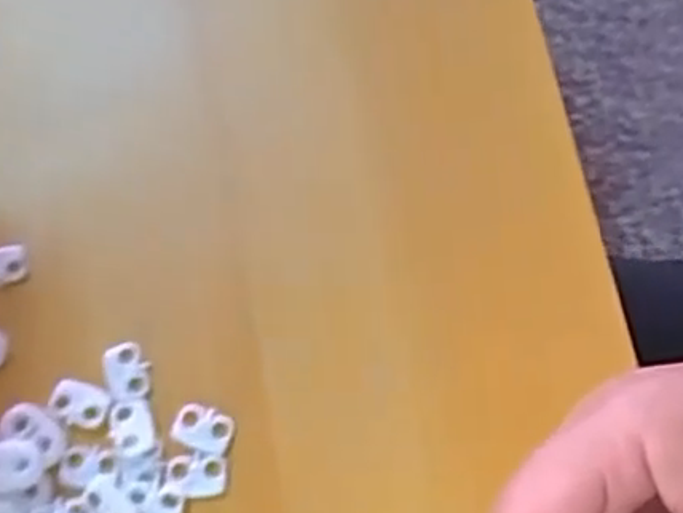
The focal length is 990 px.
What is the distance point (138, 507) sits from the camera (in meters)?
0.303

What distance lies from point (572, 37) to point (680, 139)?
145mm

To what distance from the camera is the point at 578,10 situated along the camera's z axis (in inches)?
37.91

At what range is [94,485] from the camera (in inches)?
12.03

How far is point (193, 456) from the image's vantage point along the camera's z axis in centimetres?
30.9

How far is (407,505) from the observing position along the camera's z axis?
1.129ft

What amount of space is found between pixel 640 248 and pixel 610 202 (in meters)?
0.051

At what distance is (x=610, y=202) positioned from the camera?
2.971ft

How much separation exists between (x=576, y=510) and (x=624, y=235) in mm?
700

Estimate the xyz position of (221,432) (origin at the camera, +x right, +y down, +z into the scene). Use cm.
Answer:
(-3.7, 5.5, 31.1)

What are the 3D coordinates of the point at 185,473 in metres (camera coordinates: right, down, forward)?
(-0.048, 0.066, 0.307)

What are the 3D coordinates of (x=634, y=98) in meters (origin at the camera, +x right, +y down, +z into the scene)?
(0.283, -0.152, 0.938)

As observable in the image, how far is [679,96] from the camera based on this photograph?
936 millimetres

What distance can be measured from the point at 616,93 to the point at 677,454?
76.1cm

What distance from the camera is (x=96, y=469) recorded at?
309 mm

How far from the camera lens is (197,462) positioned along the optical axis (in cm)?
30.8
